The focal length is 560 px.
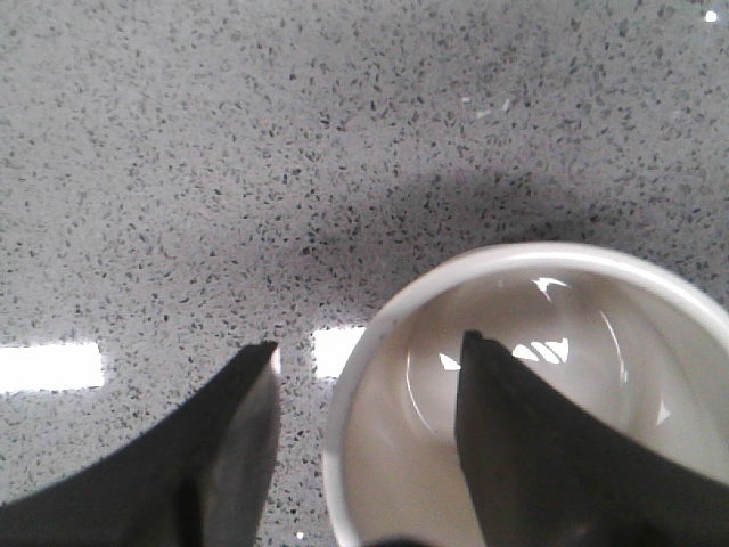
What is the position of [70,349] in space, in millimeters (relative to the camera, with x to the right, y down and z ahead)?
(-121, 41, 231)

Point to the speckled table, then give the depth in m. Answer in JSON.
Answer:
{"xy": [227, 149], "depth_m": 0.216}

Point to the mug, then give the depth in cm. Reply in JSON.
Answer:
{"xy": [638, 365], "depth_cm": 19.1}

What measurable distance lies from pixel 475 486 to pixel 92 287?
18.0cm

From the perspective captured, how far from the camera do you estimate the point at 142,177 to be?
22.2 cm

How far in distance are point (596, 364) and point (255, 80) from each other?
162 millimetres

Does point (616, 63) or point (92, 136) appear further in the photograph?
point (92, 136)

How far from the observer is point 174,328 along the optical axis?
0.222 m

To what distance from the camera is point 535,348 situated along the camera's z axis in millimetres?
199

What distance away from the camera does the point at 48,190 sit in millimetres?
230

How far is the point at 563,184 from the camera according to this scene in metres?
0.196

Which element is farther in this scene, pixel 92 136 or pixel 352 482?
pixel 92 136

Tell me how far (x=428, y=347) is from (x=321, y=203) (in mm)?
67

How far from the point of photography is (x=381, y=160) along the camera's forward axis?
0.206 m

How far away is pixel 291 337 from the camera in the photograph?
0.704 feet

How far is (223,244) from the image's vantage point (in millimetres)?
218

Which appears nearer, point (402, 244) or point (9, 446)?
point (402, 244)

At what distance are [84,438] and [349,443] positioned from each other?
15.1 cm

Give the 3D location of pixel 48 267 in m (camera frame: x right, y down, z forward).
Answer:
(-0.130, 0.008, 0.231)
